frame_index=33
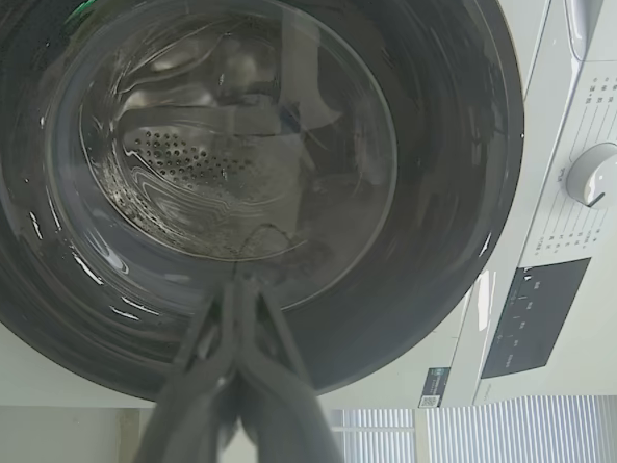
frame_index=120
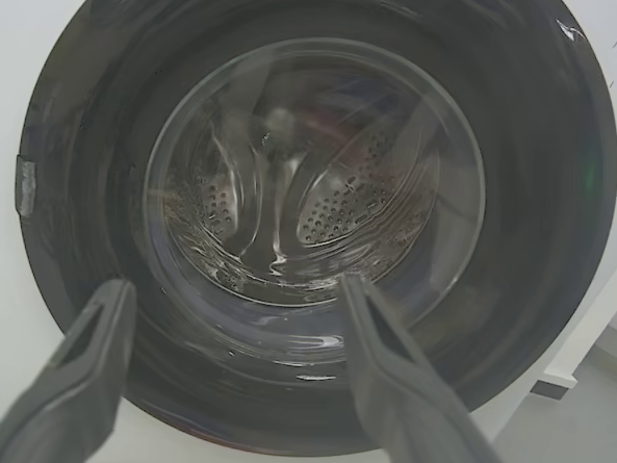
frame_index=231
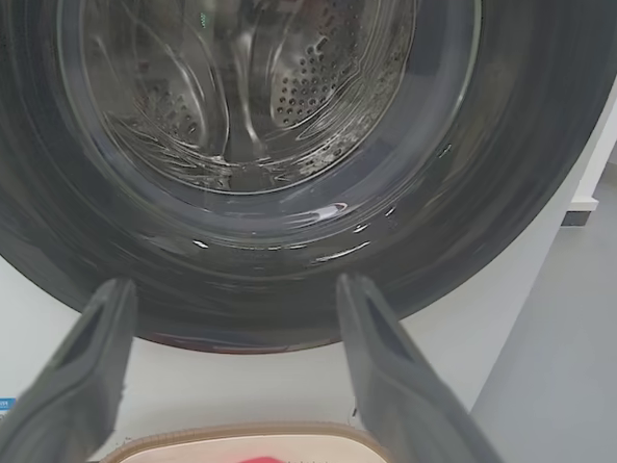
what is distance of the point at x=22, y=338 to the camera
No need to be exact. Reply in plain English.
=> Approximately 0.45 metres.
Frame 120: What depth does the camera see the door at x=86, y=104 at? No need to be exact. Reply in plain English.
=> The camera is 0.38 metres from the door at x=86, y=104.
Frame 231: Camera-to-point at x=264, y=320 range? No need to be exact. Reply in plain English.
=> 0.45 metres, roughly.
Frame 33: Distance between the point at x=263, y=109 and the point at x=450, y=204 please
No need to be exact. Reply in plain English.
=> The distance is about 0.18 metres.
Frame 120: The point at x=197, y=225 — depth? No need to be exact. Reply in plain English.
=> Its depth is about 0.49 metres.
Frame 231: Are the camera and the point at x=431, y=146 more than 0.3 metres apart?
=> yes
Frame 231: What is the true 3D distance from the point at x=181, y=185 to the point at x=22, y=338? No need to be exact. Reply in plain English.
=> About 0.21 metres, straight-line.
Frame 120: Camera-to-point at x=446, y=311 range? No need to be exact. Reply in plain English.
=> Roughly 0.50 metres.
